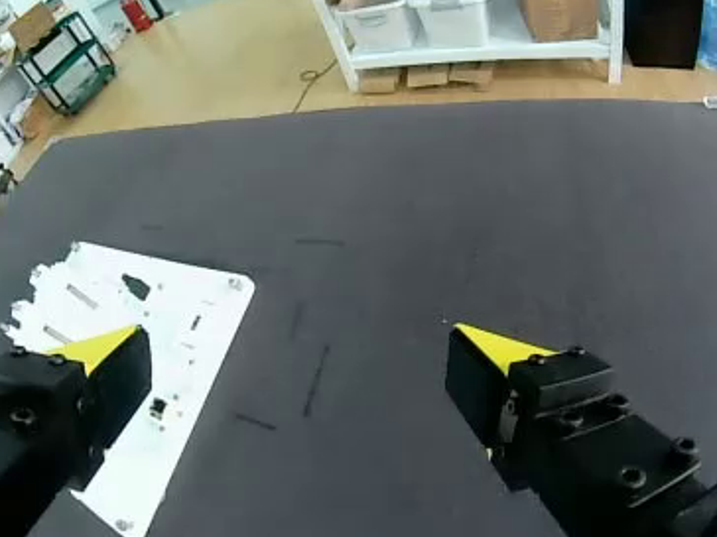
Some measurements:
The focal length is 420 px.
### Verify: pixel (168, 296) has smaller depth from the camera than pixel (215, 473).
Nope

### Which sits further from the lens, pixel (513, 331) or pixel (95, 294)?
Pixel (95, 294)

### From where this photo was taken, how far away is pixel (324, 404)?
287 mm

### Tell me the distance between the camera and pixel (582, 298).
268 mm

### From where this photo was taken, how far away is pixel (418, 61)?
1397 mm

